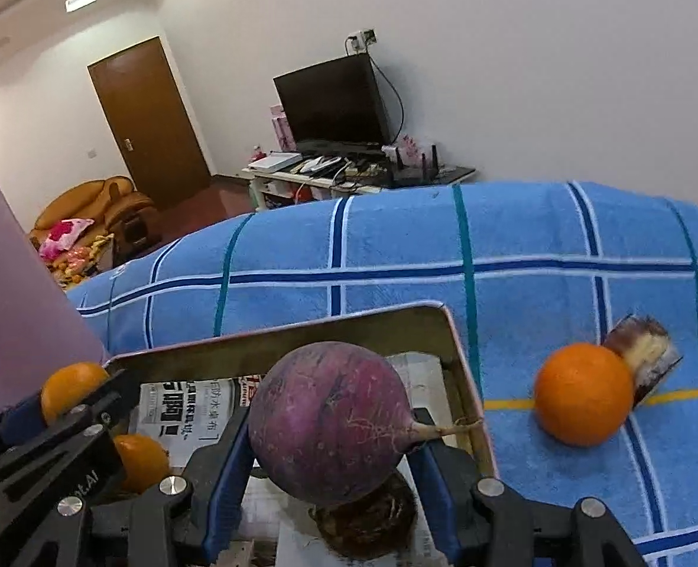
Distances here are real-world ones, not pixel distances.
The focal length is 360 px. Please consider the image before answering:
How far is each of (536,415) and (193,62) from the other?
12.953ft

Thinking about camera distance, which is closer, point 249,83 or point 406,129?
point 406,129

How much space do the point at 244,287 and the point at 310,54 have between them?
199.6 cm

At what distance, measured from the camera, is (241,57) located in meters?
2.263

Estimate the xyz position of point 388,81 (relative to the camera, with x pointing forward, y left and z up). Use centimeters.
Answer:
(146.4, -18.6, 91.9)

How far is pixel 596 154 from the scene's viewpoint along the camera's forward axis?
0.937 metres

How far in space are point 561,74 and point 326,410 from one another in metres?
1.279

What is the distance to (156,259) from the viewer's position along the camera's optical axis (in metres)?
0.274

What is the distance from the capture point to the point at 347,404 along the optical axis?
8.9 centimetres

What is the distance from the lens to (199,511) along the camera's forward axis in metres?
0.062

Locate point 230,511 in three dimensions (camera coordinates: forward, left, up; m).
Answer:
(0.072, 0.029, -0.055)

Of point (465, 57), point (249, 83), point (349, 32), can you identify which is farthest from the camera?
point (249, 83)

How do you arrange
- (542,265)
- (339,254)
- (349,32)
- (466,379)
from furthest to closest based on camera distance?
(349,32), (339,254), (542,265), (466,379)

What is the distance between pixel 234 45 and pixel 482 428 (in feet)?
9.779

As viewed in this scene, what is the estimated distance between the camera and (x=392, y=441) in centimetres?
8.9

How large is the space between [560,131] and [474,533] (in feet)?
4.283

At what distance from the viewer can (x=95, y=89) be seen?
2.837 meters

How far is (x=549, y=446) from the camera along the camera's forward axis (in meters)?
0.134

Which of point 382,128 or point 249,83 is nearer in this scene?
point 382,128

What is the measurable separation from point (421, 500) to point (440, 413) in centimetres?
7.9

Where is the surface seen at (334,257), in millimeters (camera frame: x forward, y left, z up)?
(223, 9, 16)

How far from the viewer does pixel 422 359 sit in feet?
0.606
